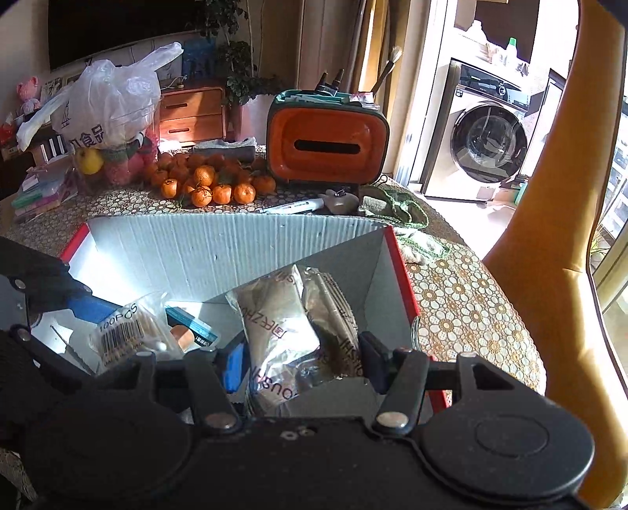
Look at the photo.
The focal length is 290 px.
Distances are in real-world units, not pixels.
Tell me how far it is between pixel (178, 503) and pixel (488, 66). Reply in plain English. It's about 176.1 centimeters.
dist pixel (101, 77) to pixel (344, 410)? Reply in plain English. It's about 57.8 centimeters.
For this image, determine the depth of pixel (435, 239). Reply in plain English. 39.8 centimeters from the camera.
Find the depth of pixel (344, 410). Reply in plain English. I'd say 21.9 centimeters.
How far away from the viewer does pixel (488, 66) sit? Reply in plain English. I'd estimate 103.2 centimeters.
